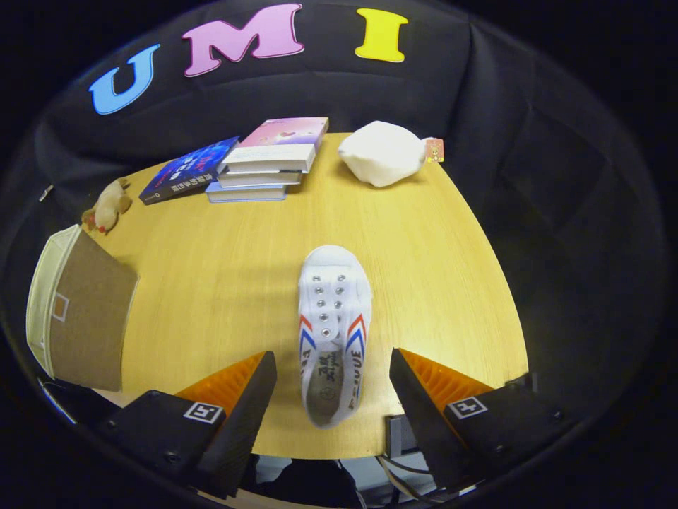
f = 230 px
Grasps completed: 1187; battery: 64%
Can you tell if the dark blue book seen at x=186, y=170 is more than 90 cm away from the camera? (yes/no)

No

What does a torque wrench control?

How tightly a bolt is turned

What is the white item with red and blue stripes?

It is a lace-up style canvas shoe without laces.

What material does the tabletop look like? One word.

Wood

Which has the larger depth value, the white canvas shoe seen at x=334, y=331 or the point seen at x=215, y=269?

The point seen at x=215, y=269

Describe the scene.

A wide-angle view shows a light wood table with a white shoe between two gripper fingers. Books, a white object, a small plush toy and a brown box sit around it. Colorful letters hang on a black backdrop behind.

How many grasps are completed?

1187 grasps

